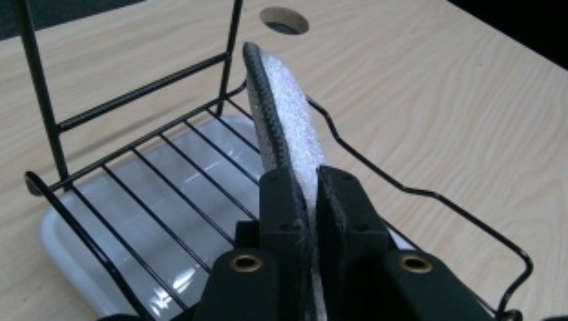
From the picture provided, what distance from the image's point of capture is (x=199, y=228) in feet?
0.701

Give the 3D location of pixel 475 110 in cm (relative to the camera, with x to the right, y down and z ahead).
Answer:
(17.9, -4.7, 37.8)

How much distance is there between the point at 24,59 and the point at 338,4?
31.6 centimetres

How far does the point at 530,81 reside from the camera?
0.450 m

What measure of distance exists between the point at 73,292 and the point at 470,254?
0.235m

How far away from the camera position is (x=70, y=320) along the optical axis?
0.561ft

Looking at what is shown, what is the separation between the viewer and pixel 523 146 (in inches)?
14.19

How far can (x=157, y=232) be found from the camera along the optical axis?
204mm

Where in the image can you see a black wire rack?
(157, 150)

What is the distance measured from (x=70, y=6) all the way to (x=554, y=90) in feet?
5.546

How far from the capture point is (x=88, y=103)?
25.7cm

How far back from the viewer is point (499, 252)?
27.0 centimetres

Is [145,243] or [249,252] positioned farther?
[145,243]

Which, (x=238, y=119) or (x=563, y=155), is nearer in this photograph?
(x=238, y=119)

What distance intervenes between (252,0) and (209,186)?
0.247 metres

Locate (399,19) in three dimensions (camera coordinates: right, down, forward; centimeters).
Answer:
(13.1, -16.2, 46.2)

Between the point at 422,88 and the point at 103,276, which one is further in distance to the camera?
the point at 422,88

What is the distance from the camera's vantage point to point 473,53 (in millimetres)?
455
